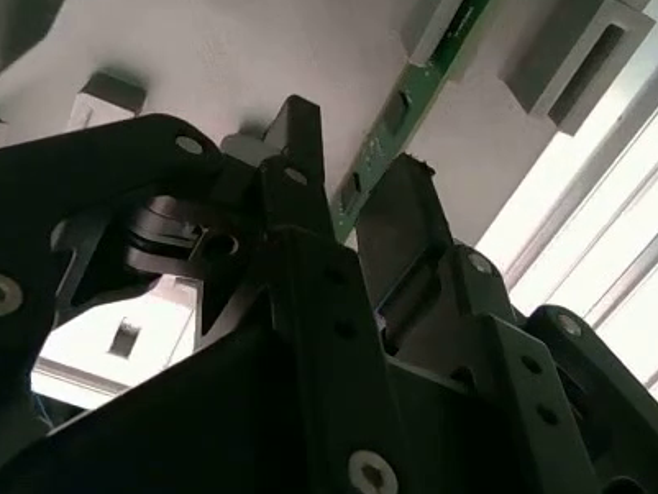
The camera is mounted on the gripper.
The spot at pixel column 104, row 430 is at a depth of 6.4 centimetres.
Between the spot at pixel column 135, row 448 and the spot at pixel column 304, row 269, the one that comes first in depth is the spot at pixel column 135, row 448.
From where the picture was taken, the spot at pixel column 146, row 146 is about 10.3 centimetres away.
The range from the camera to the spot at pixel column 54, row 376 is 27.2 centimetres.
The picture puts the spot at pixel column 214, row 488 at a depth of 6.5 centimetres.
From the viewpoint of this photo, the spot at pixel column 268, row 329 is 8.6 centimetres away.
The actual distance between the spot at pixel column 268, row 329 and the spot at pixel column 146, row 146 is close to 3.9 centimetres.
